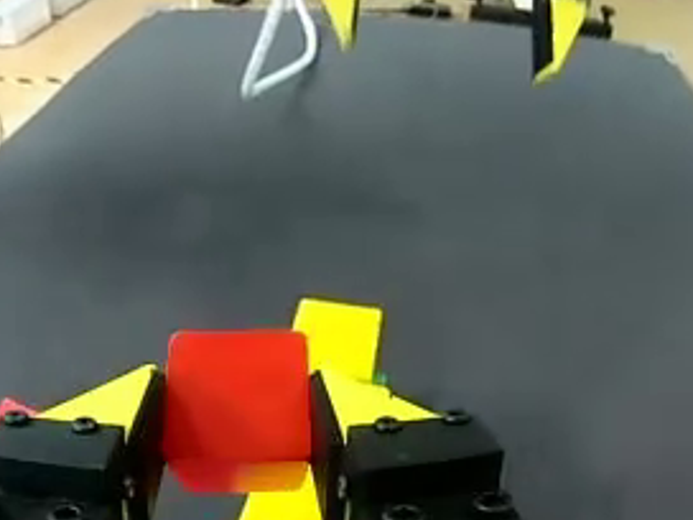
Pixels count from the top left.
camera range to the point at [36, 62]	219.4 cm
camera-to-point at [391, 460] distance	7.8 cm
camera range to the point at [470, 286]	31.7 cm
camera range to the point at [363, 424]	8.8 cm
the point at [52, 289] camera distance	30.5 cm
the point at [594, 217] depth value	35.5 cm
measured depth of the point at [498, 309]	30.5 cm
